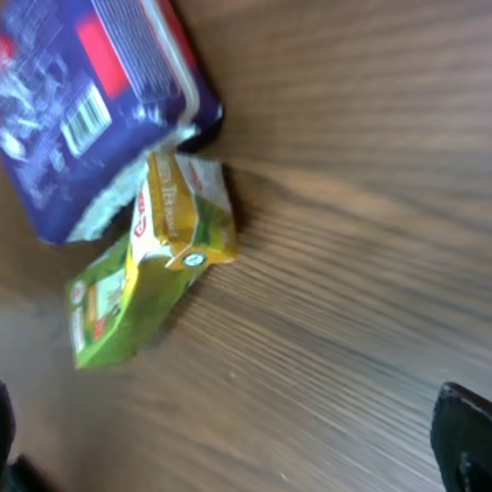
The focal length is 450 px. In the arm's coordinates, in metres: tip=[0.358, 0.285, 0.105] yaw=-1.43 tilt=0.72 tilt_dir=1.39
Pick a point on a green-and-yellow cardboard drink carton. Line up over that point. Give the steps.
Green-and-yellow cardboard drink carton: pixel (129, 289)
Going straight down, the gripper lands at: (397, 287)
Gap right in the picture ≈ -0.098 m
Gap up in the picture ≈ -0.008 m
Picture right, in the arm's axes = (cos(yaw), sin(yaw)) = (cos(-1.43), sin(-1.43)) = (0.140, -0.990)
Picture up, in the arm's axes = (-sin(yaw), cos(yaw)) = (0.990, 0.140)
Move = gap right × picture right + gap up × picture up = -0.098 × (0.140, -0.990) + (-0.008) × (0.990, 0.140) = (-0.022, 0.096) m
Target = tip + move = (0.358, 0.285) + (-0.022, 0.096) = (0.336, 0.381) m
Distance to move = √((-0.022)² + 0.096²) = 0.098 m
Lined up to begin with (within 0.02 m)? 0.098 ≥ 0.02, so no
